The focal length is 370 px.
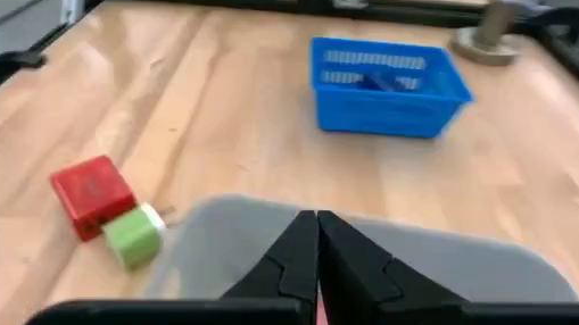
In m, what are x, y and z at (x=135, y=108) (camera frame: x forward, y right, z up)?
(0.387, -0.164, 0.058)

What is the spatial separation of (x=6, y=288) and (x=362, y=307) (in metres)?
0.269

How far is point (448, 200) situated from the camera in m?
0.326

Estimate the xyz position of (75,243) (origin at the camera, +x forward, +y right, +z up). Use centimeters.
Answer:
(26.4, -15.7, -6.0)

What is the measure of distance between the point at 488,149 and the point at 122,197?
35.0cm

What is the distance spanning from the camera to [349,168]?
1.132 feet

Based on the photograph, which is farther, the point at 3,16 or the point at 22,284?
the point at 3,16

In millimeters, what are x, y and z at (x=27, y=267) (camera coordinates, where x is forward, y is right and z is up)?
(247, -180, -73)

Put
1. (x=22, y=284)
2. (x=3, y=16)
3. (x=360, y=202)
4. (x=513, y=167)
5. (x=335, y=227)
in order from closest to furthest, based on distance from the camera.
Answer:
(x=335, y=227) < (x=22, y=284) < (x=360, y=202) < (x=513, y=167) < (x=3, y=16)

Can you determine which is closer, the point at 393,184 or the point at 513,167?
the point at 393,184

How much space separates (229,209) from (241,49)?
357 millimetres

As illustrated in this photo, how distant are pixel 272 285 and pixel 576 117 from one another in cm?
51.7

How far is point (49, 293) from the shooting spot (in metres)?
0.235

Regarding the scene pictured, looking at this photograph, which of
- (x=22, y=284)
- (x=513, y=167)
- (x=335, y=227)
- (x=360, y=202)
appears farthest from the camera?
(x=513, y=167)

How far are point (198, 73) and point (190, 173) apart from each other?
174 mm

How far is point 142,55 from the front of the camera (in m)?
0.471

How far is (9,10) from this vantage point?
2.418 m

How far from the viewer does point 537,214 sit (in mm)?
323

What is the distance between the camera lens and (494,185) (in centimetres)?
34.4

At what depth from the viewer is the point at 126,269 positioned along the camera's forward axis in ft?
0.825

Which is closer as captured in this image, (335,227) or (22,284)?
(335,227)

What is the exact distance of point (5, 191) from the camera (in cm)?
29.2

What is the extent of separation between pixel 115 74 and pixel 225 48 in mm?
148
